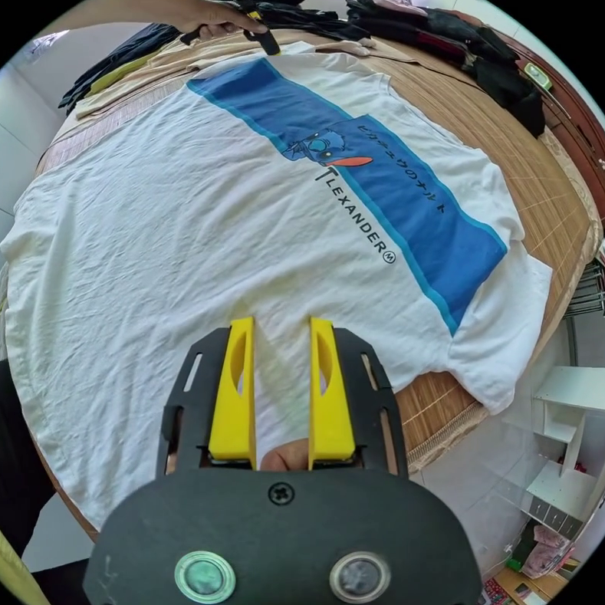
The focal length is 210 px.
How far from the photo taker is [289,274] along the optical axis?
0.183 metres

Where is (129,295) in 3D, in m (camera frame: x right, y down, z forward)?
(-0.170, -0.012, 0.168)

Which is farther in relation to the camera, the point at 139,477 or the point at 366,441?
the point at 139,477

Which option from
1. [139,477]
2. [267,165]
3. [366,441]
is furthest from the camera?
[267,165]

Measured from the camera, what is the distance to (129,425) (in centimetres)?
13.6

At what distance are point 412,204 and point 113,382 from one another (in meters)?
0.366

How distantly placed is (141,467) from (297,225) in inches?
11.05

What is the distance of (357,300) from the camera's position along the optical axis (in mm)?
184

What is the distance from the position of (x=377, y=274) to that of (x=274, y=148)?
0.616 feet

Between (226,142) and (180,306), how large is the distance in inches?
8.31

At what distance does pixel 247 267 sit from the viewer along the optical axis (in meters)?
0.183

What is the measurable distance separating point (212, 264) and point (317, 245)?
97 mm

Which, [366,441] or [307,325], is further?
[307,325]

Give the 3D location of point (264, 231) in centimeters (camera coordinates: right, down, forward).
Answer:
(-3.4, -6.7, 19.1)

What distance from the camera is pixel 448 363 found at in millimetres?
174

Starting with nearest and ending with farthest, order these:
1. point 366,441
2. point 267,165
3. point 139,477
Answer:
point 366,441 < point 139,477 < point 267,165

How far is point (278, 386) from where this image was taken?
0.535 ft

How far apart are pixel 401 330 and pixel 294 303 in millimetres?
99

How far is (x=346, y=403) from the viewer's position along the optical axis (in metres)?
0.071

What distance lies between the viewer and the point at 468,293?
0.192 meters

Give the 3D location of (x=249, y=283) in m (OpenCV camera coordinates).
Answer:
(-0.045, -0.017, 0.179)

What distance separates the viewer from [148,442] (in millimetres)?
135
